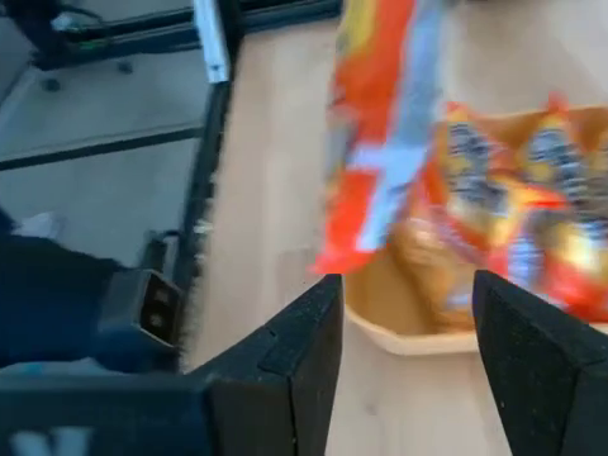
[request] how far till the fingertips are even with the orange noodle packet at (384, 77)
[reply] Around 0.067 metres
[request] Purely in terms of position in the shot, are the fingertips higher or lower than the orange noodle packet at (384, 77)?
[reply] Lower
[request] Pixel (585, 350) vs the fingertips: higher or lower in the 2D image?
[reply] Lower
